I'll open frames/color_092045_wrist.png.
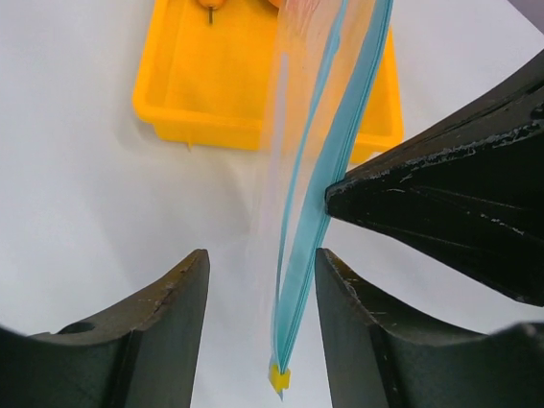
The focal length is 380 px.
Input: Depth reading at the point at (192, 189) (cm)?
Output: 35.9
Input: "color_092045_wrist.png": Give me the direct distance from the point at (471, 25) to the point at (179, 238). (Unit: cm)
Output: 48.5
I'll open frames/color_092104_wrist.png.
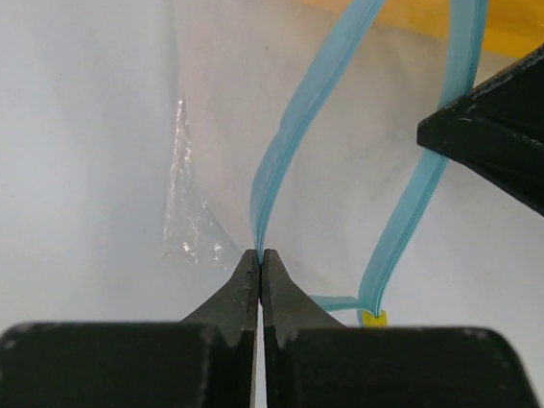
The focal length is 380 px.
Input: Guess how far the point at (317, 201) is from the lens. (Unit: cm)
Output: 25.6
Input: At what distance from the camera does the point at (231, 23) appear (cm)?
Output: 26.2
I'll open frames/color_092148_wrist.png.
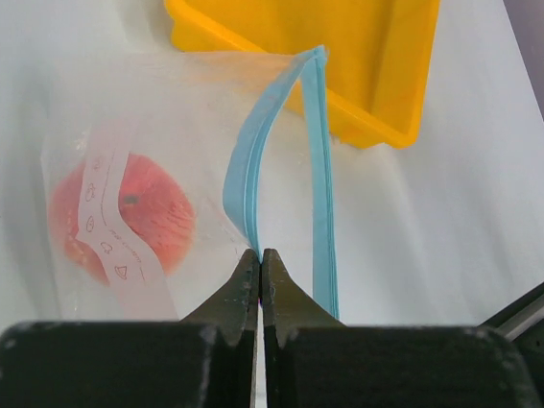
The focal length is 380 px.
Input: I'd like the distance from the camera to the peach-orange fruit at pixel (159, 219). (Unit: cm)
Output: 28.0
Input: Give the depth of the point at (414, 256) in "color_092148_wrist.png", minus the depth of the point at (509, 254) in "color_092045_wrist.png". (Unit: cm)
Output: 28.6
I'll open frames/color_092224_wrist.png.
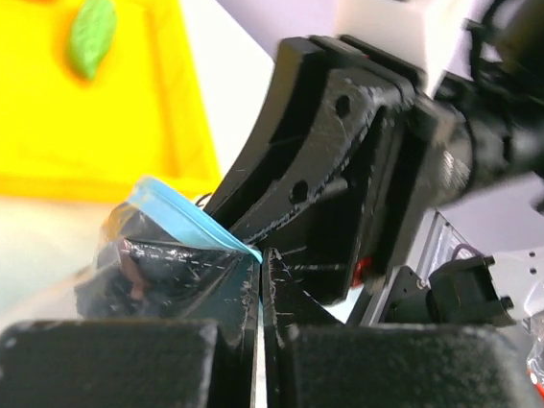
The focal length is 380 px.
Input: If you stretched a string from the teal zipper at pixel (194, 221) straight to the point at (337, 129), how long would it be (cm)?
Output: 5.8
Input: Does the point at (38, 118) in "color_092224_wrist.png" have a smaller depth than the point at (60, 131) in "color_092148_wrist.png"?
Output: No.
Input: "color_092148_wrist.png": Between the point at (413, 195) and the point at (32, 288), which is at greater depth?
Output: point at (413, 195)
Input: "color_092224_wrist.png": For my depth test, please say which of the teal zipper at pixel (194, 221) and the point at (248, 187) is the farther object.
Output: point at (248, 187)
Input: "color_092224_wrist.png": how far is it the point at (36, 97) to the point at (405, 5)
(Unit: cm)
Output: 38.5
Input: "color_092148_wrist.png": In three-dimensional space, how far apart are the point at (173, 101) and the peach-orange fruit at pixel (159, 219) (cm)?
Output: 10.1
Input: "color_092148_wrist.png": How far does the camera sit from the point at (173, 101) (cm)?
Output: 31.0
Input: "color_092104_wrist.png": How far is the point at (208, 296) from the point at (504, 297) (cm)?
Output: 19.6
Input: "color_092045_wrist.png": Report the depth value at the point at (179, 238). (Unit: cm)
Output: 33.8
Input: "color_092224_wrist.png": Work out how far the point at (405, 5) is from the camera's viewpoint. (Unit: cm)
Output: 12.5
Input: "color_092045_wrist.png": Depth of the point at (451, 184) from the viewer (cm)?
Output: 12.4
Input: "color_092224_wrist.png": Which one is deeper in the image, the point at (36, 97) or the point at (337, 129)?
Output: point at (36, 97)
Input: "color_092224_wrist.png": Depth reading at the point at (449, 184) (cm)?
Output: 15.6
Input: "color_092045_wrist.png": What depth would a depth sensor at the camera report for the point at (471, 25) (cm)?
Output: 52.1
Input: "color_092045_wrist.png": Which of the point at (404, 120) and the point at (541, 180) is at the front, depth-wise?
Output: point at (541, 180)
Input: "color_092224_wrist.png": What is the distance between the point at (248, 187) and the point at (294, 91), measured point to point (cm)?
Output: 4.2
